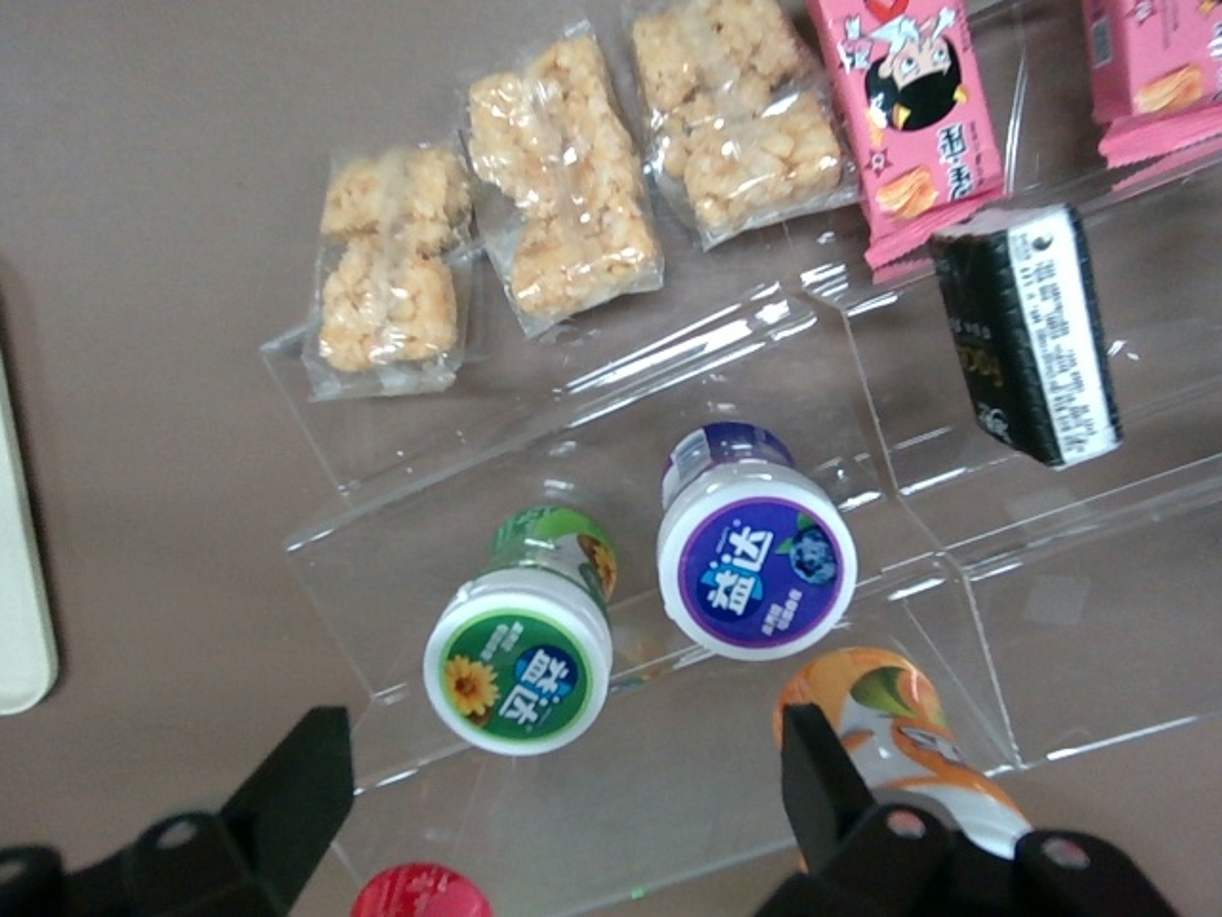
Teleop here, how wide is the green gum so I can set the jaws? Answer in a sentence.

The physical width of the green gum comes out to 0.052 metres.

Kindly provide the distance between the blue-lidded bottle at (753, 549) and the green gum at (526, 652). Answer in a sentence.

As the crow flies, the blue-lidded bottle to the green gum is 0.072 metres.

How far does the camera sit from the green gum? Answer in a sentence.

Seen from the camera, the green gum lies at a depth of 0.213 metres.

